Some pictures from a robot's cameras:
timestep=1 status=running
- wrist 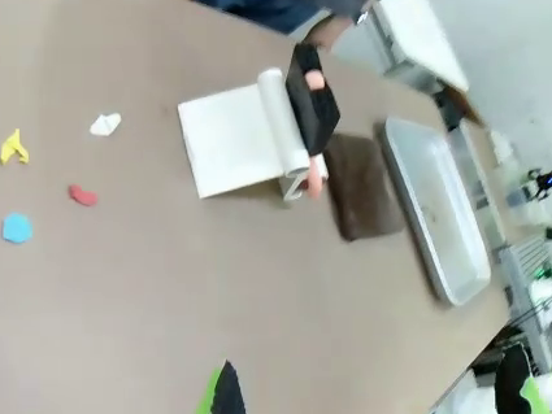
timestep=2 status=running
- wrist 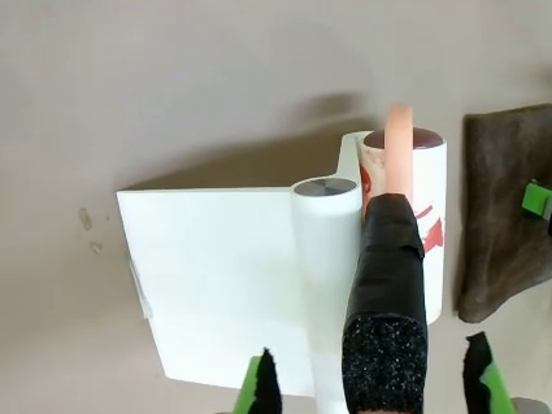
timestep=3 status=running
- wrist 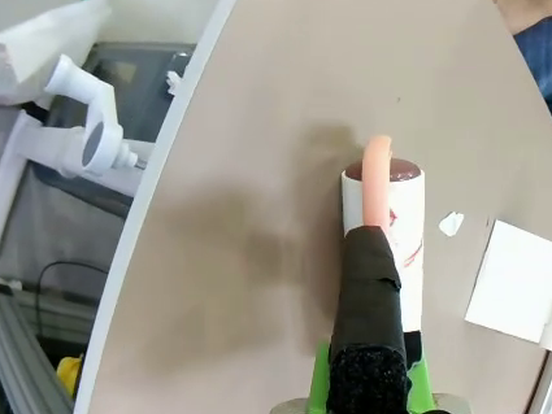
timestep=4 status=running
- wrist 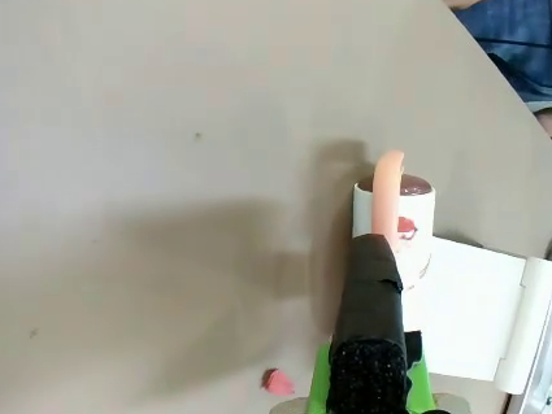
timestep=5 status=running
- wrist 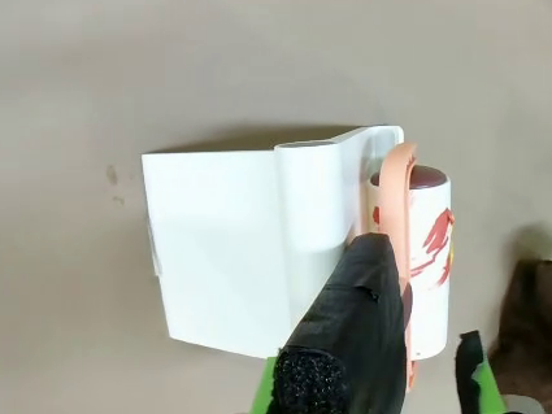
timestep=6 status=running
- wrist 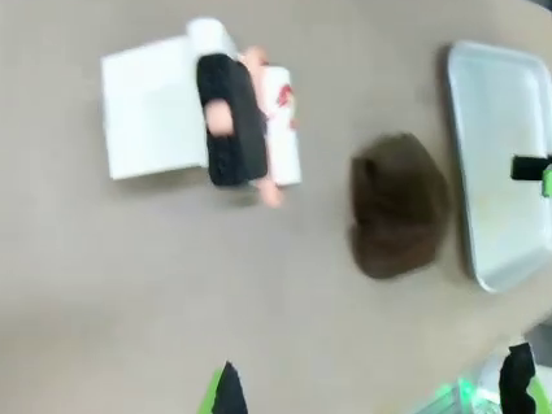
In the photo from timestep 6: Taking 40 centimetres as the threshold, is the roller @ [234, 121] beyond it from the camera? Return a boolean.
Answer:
false
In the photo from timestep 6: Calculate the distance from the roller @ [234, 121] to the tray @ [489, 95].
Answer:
53.4 centimetres
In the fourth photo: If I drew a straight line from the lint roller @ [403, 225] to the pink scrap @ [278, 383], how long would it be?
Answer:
11.1 centimetres
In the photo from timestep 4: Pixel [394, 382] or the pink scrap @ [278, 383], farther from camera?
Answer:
the pink scrap @ [278, 383]
